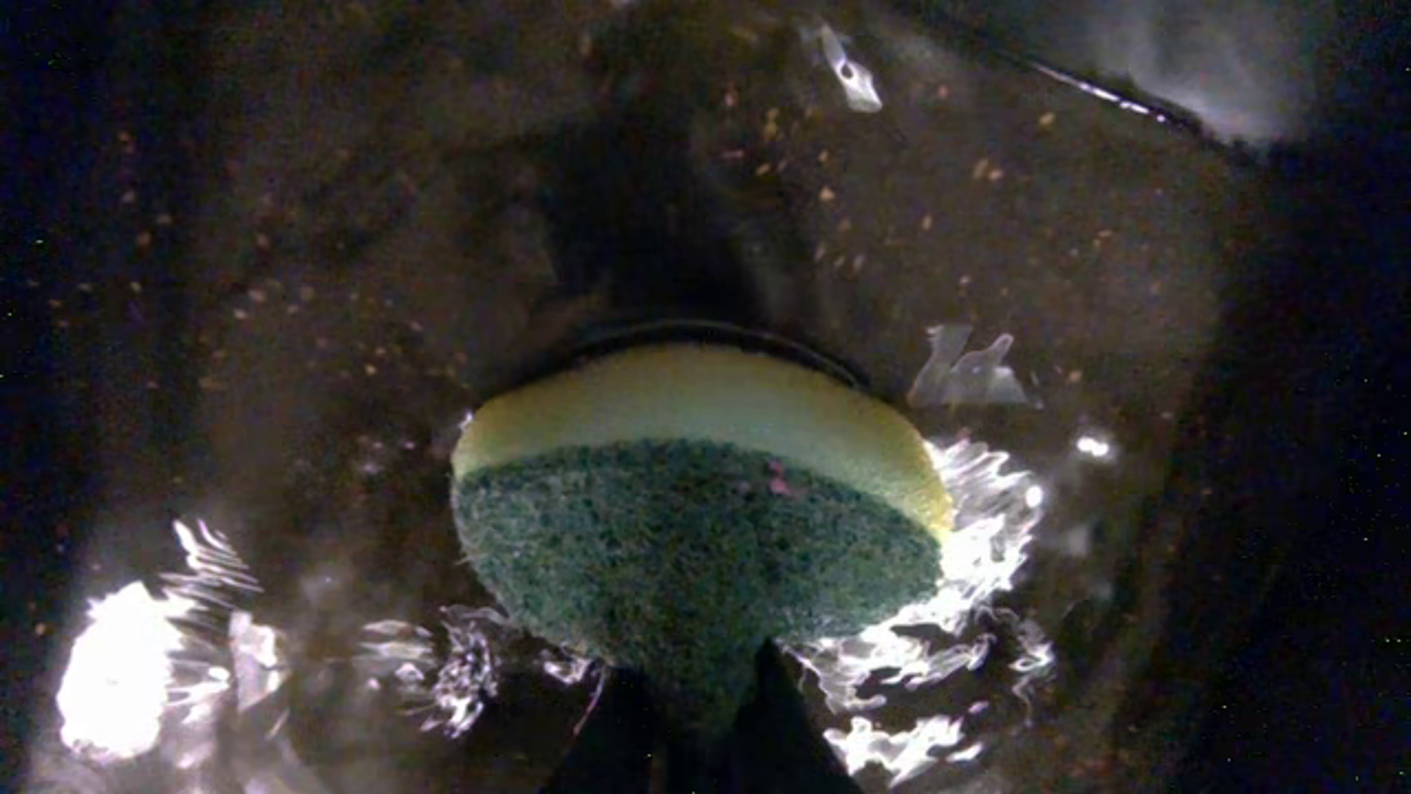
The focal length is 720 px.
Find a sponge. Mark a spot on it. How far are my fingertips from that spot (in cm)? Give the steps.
Where the fingertips would meet: at (701, 652), depth ≈ 9.5 cm
Sponge: at (702, 503), depth ≈ 7.8 cm
Forward = object depth − fingertip depth = 7.8 − 9.5 = -1.7 cm
Right of the fingertips ≈ 0.0 cm
Down from the fingertips ≈ -2.2 cm
Distance = √(forward² + right² + down²) = √((-1.7)² + 0.0² + (-2.2)²) = 2.8 cm
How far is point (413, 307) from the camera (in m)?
0.085
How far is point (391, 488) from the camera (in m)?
0.091
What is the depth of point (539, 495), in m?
0.080
